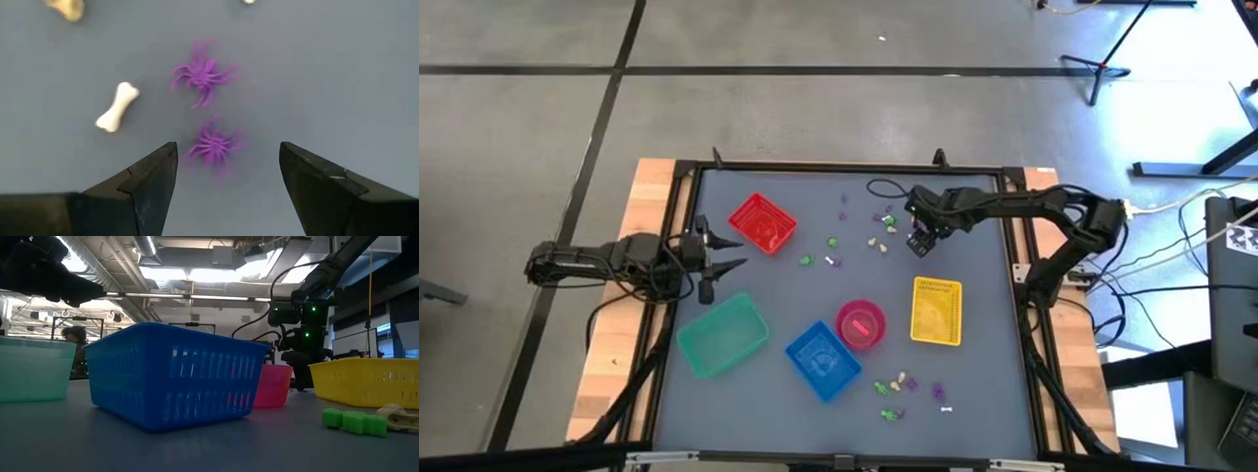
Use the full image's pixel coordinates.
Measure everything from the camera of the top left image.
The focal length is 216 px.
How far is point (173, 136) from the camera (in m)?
0.115
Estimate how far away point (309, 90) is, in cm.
12.3
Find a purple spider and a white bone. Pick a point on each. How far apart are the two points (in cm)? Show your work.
Purple spider: pixel (213, 145), depth: about 11.8 cm
White bone: pixel (117, 106), depth: about 10.7 cm
Difference across the image: about 5.3 cm
Depth difference = 11.8 - 10.7 = 1.1 cm
Distance = sqrt(difference across the image^2 + depth difference^2) = sqrt(5.3^2 + 1.1^2) = 5.4 cm
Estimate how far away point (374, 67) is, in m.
0.127
